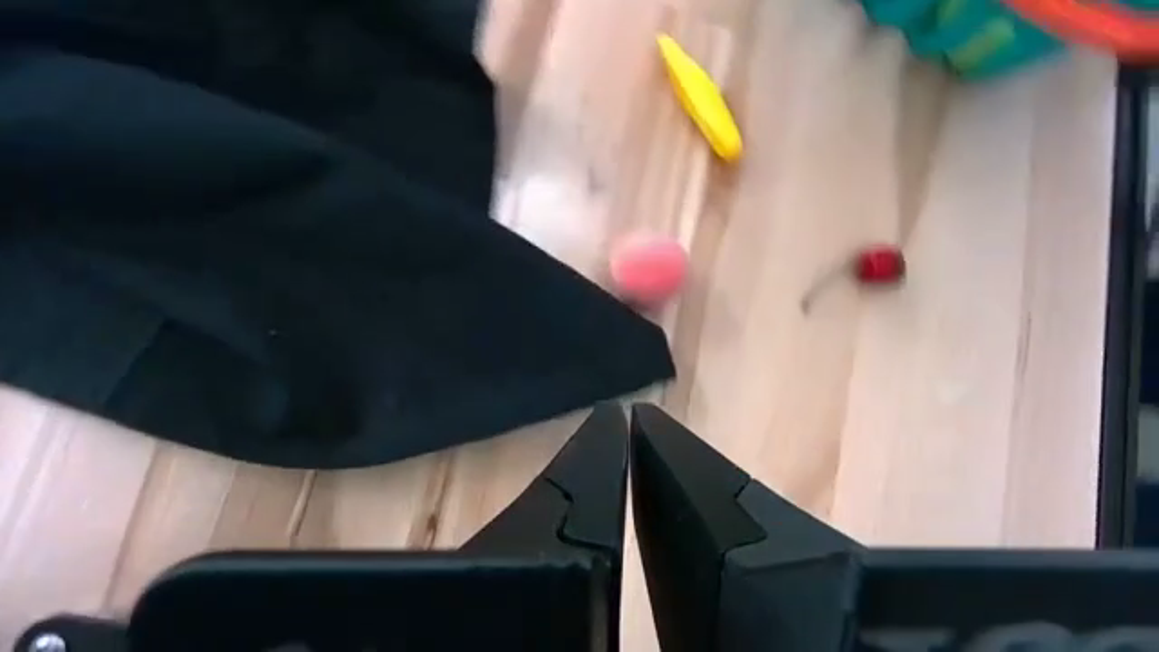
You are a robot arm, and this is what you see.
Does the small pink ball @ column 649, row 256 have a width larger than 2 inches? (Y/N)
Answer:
N
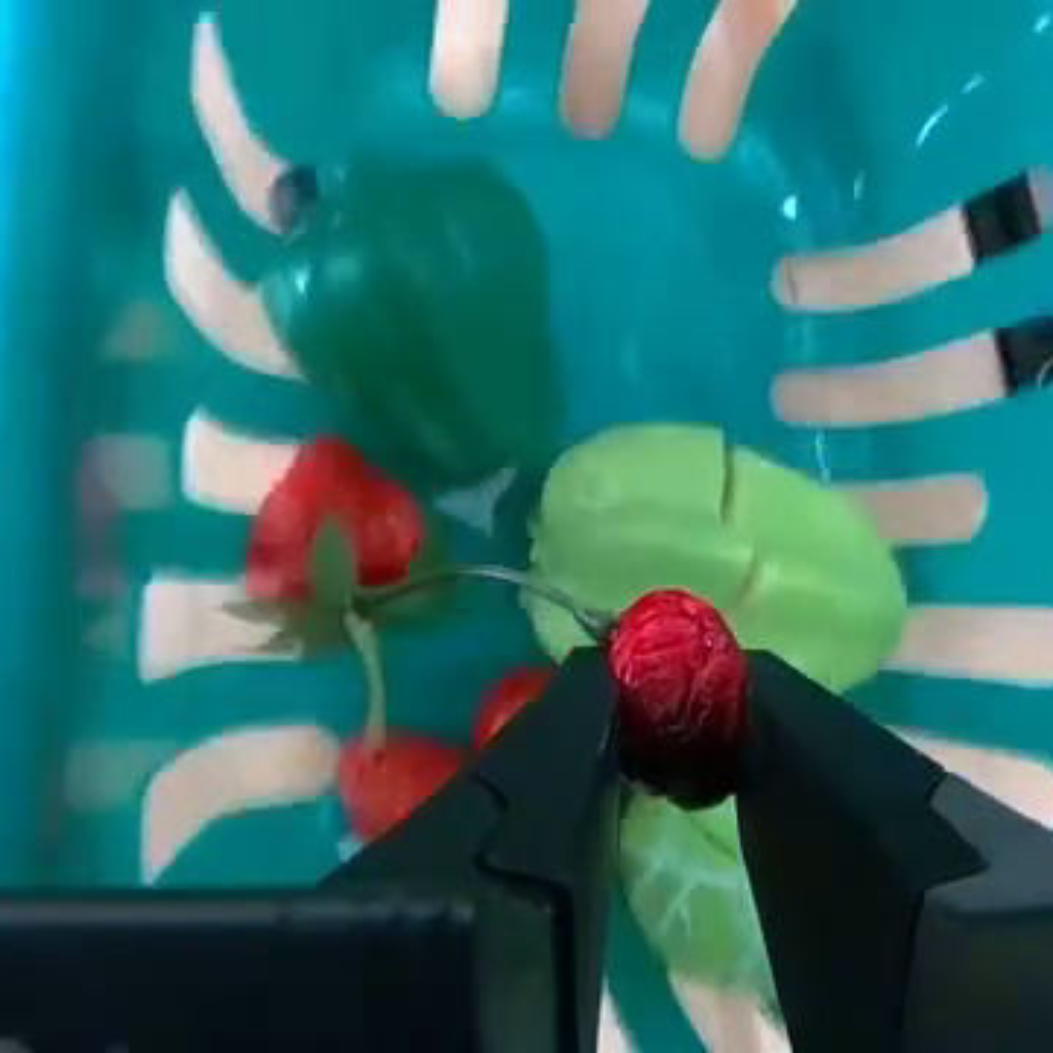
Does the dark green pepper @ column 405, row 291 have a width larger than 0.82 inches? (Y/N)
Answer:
Y
